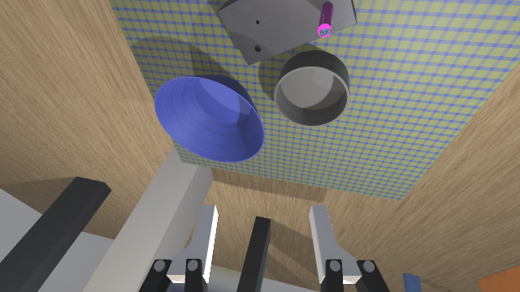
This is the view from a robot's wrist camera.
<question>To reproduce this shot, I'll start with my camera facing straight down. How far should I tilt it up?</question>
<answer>50°</answer>
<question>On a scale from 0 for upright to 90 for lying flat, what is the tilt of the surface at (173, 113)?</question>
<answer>29°</answer>
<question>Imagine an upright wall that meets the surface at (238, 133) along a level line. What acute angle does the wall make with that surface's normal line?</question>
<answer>60°</answer>
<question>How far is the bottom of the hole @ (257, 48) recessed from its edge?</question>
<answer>1.0 cm</answer>
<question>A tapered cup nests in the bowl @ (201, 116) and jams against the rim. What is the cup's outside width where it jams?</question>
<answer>20.4 cm</answer>
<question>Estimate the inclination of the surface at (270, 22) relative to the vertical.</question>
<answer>90°</answer>
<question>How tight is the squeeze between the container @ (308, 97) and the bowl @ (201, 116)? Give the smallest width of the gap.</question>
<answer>3.2 cm</answer>
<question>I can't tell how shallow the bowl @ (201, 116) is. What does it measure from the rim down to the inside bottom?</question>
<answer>7.5 cm</answer>
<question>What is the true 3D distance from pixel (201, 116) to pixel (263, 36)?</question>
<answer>24.1 cm</answer>
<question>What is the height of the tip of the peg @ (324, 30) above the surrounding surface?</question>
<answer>6.4 cm</answer>
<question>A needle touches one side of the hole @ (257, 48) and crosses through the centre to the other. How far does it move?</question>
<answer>1.0 cm</answer>
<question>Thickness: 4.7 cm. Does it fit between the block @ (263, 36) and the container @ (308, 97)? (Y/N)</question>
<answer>N</answer>
